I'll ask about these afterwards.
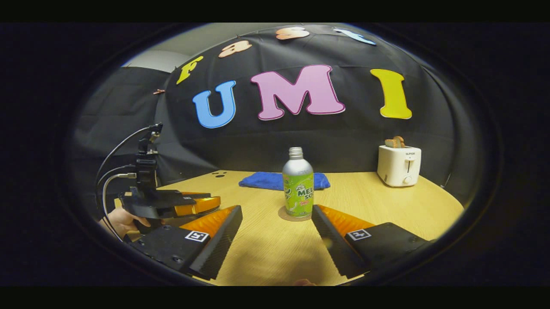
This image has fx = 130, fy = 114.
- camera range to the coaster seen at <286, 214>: 29.1 cm
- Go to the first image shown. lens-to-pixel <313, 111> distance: 49.7 cm
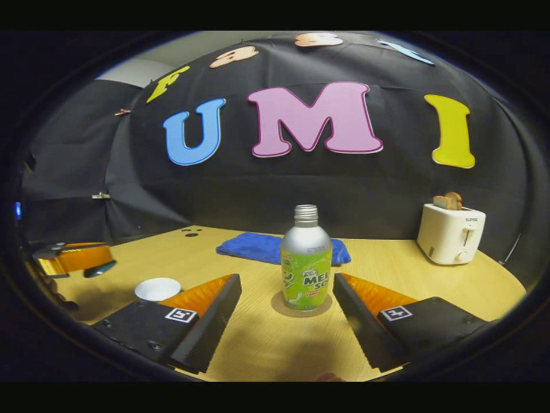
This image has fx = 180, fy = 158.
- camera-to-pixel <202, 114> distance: 48.4 cm
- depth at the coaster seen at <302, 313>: 21.2 cm
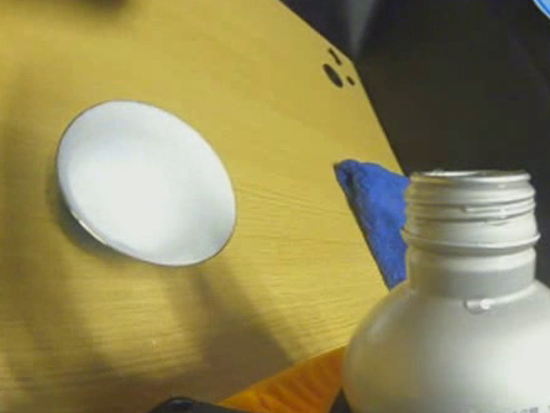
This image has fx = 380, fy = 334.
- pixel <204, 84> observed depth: 28.2 cm
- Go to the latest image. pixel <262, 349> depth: 19.5 cm
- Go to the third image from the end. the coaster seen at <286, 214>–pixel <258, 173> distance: 33.0 cm
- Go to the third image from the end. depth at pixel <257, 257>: 15.0 cm
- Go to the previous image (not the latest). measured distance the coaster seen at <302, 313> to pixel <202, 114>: 69.4 cm
